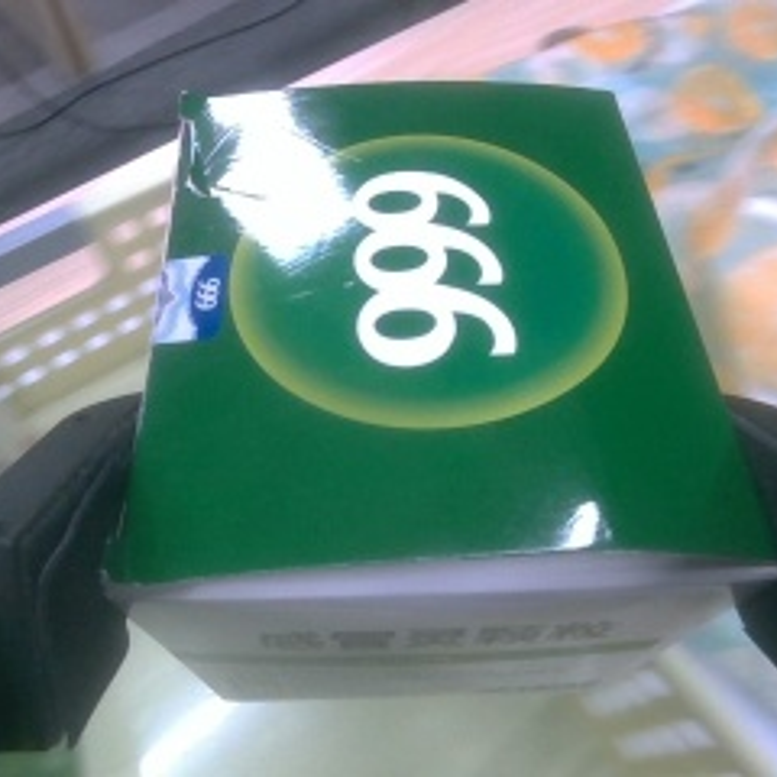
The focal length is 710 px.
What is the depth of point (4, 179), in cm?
127.6
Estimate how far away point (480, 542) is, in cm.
6.9
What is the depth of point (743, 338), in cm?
31.2
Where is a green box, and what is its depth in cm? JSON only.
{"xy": [445, 509], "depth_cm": 7.1}
